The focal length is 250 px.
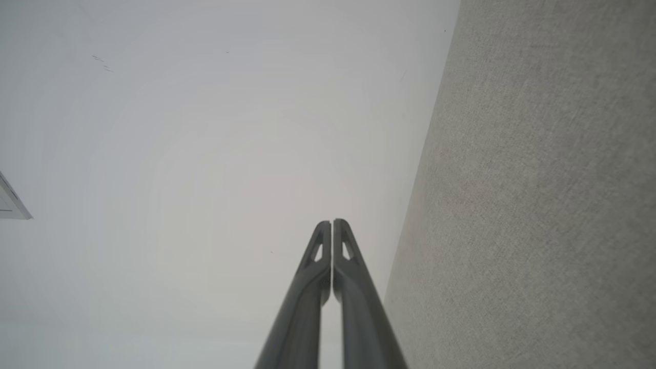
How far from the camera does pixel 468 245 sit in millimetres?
241

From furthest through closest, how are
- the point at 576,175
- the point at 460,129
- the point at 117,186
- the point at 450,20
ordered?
the point at 117,186 → the point at 450,20 → the point at 460,129 → the point at 576,175

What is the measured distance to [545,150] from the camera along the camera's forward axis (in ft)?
0.522

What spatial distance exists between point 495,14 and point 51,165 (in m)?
0.828

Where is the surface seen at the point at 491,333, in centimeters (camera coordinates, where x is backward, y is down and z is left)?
(-20.3, 12.3, -13.5)

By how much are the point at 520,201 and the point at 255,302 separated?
0.754 m

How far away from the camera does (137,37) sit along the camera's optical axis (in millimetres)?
453

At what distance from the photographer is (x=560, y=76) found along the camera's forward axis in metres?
0.149

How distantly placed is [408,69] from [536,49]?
362 mm

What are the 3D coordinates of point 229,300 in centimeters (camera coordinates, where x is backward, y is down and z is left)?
(-74.3, 34.3, 28.8)

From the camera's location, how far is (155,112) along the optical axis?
516 millimetres

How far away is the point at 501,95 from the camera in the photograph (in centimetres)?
20.4

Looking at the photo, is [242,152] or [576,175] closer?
[576,175]

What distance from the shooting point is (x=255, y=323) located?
80.1cm

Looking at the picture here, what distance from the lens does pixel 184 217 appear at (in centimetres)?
63.0

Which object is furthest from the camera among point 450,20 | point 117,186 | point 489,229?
point 117,186

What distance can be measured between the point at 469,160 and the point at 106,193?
0.739 m

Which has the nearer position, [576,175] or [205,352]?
[576,175]

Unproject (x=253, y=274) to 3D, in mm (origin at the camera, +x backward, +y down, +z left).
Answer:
(-700, 251, 205)

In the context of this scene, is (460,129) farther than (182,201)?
No

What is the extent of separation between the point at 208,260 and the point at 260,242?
164 mm

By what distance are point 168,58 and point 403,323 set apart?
64.4 cm

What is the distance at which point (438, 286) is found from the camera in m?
0.297
